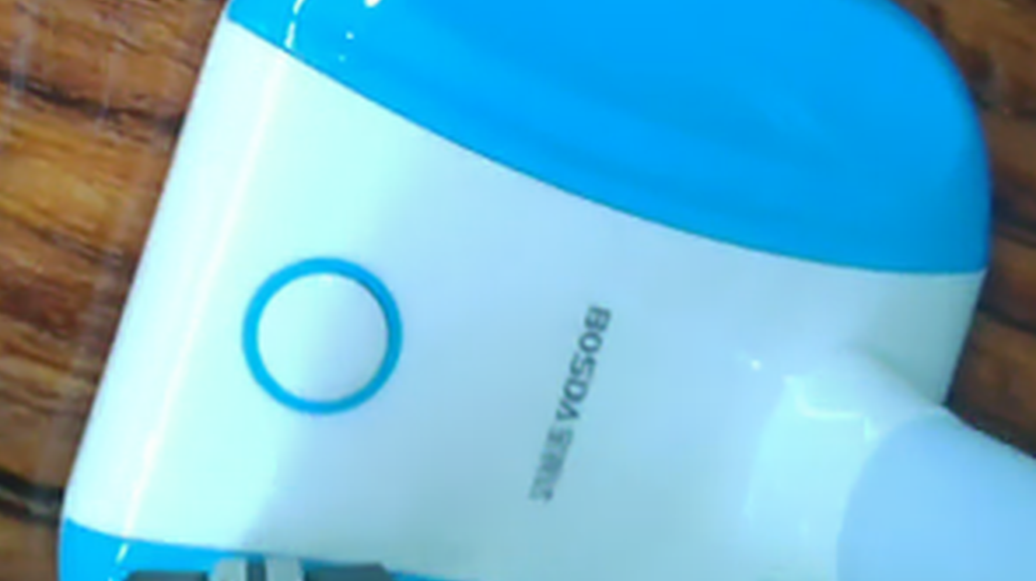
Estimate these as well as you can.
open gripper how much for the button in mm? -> 25 millimeters
